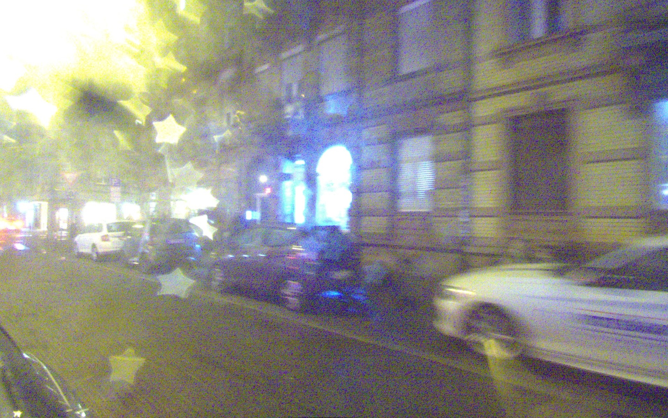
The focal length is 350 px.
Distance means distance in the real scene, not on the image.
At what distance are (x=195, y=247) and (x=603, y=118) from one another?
10.5 metres

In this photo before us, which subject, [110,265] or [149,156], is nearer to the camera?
[110,265]

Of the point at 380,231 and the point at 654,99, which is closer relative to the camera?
the point at 654,99

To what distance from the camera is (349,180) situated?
38.5ft

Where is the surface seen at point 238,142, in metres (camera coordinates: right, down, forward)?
(-3.84, -2.67, 14.68)

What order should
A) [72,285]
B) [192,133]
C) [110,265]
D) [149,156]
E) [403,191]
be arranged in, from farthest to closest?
[149,156], [192,133], [110,265], [403,191], [72,285]

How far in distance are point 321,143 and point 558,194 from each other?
6.81 m

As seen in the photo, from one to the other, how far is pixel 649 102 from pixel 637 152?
900 millimetres

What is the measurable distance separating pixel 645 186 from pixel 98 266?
1472 centimetres

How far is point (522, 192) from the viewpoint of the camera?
25.6ft

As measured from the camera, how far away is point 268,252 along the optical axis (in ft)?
20.1

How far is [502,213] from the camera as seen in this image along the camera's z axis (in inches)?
311

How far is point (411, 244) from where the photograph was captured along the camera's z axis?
9.22 m

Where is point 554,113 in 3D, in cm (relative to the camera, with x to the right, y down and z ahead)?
(483, -197, 743)

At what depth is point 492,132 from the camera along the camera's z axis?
8.08 m

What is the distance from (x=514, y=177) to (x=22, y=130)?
217 feet

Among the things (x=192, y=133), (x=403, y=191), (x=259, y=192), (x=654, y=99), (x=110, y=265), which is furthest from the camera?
(x=192, y=133)

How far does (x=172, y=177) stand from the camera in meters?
18.8

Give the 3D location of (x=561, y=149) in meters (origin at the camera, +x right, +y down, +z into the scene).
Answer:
(4.92, -1.19, 7.35)

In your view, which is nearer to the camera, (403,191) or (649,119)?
(649,119)

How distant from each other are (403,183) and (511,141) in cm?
295

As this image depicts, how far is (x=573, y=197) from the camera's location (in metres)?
7.16

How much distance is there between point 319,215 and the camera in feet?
39.5
